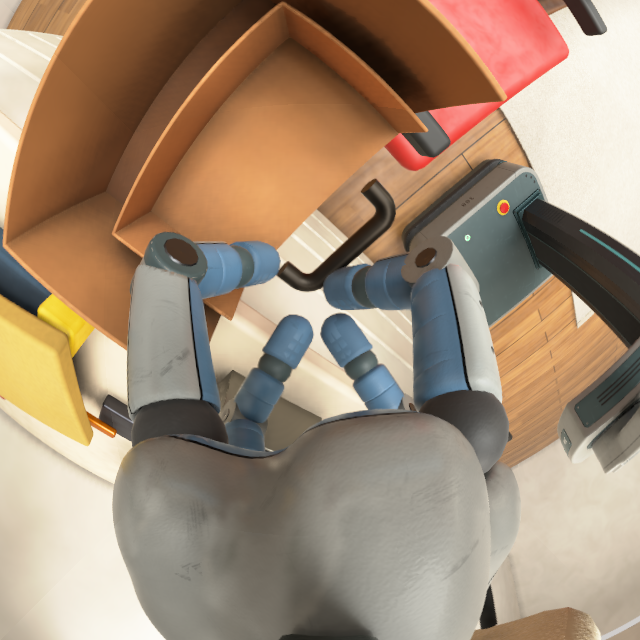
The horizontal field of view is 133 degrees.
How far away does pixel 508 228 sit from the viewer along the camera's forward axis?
2.207 feet

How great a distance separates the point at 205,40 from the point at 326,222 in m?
0.707

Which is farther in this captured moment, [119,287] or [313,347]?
[313,347]

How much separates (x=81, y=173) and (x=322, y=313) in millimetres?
314

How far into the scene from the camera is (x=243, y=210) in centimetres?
14.2

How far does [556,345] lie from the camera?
135.4 cm

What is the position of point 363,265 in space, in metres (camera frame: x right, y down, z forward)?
(0.020, -0.025, 0.122)

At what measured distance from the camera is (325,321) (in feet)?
0.493

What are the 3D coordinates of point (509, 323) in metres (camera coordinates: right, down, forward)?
(1.005, 0.019, 1.223)

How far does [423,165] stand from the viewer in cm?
39.7

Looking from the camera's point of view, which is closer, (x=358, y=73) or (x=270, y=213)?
(x=358, y=73)

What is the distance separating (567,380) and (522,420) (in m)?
0.559

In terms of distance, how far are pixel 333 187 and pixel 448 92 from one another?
8.0 centimetres

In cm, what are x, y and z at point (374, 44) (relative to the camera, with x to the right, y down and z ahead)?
(2.2, -11.0, 6.9)

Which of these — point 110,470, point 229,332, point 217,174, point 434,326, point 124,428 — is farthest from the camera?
point 110,470

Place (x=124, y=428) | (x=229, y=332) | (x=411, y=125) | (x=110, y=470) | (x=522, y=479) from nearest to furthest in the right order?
(x=411, y=125)
(x=229, y=332)
(x=124, y=428)
(x=110, y=470)
(x=522, y=479)

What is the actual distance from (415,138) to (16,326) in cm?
42.0

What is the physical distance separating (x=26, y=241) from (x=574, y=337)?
2.273m

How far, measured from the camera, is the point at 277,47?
0.286 ft

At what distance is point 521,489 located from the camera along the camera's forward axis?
97.89 inches

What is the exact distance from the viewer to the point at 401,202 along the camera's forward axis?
878mm

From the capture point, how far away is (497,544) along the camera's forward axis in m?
0.037

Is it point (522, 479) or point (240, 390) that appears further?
point (522, 479)
